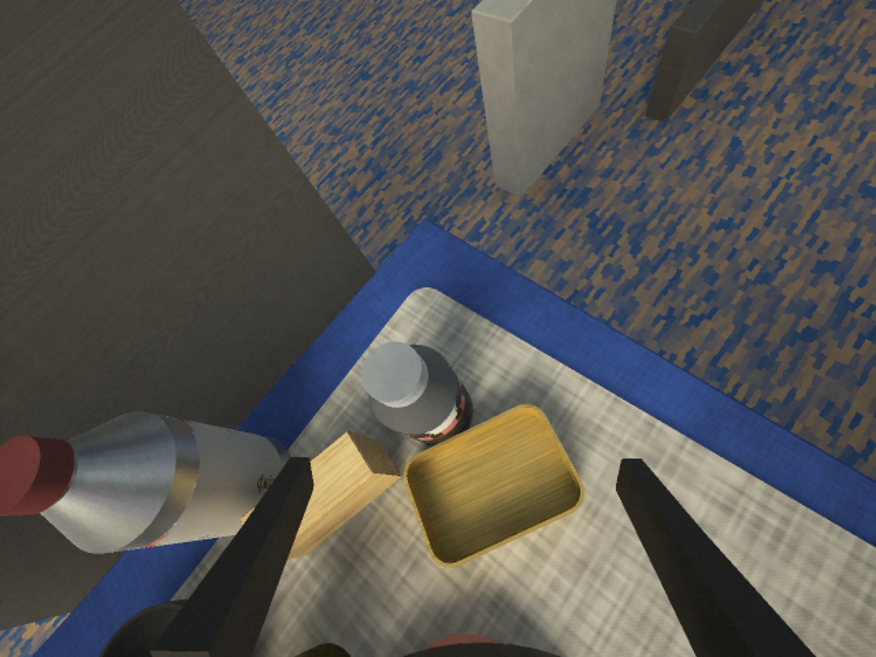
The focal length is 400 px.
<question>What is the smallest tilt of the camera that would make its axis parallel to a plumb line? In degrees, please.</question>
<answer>Approximately 26 deg.</answer>
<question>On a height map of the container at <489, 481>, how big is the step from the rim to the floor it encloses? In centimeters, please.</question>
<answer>Approximately 2.1 centimetres.</answer>
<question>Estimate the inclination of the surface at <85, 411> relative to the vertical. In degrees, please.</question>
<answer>Approximately 0 deg.</answer>
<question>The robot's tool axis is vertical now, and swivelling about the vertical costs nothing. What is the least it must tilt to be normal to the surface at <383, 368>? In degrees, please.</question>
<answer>Approximately 0 deg.</answer>
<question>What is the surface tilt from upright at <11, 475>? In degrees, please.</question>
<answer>Approximately 90 deg.</answer>
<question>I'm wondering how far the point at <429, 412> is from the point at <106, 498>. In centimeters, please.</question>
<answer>Approximately 14.7 centimetres.</answer>
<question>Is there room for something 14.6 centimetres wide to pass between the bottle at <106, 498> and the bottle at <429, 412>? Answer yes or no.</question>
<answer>No.</answer>
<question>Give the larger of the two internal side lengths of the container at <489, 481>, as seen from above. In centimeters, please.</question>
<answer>Approximately 9.2 centimetres.</answer>
